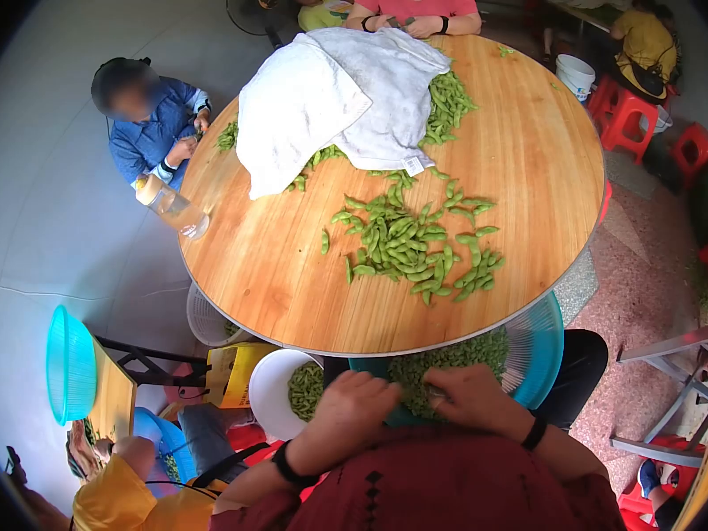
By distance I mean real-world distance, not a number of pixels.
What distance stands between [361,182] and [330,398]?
1.196 ft

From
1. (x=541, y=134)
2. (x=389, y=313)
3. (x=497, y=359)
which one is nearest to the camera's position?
(x=389, y=313)

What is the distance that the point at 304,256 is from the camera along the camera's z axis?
0.453 meters

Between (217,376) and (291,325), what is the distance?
0.704 m

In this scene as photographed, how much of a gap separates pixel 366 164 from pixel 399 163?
6.0 cm

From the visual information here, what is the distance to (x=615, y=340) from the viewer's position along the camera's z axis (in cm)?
76.2

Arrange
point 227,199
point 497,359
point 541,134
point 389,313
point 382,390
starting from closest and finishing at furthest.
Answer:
1. point 382,390
2. point 389,313
3. point 541,134
4. point 497,359
5. point 227,199

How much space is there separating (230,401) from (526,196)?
40.14 inches

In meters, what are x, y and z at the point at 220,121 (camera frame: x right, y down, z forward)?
(-0.474, -0.502, 0.776)

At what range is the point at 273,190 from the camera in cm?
51.2

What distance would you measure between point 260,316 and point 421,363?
360mm

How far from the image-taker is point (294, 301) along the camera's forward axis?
426 millimetres

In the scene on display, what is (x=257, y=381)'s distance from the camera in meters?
0.784

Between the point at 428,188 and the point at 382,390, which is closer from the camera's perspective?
the point at 382,390

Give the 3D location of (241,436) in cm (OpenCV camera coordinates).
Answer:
(-49.5, 74.6, 94.4)

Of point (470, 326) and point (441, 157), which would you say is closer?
point (470, 326)

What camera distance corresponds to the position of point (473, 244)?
14.79 inches

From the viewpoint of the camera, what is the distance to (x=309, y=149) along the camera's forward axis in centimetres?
48.6

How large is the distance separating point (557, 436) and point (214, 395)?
40.17 inches

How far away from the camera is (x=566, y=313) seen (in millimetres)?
888

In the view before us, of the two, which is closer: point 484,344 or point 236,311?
point 236,311

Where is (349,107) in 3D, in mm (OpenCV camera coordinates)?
(-9, -281, 427)

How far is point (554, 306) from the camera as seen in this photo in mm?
384
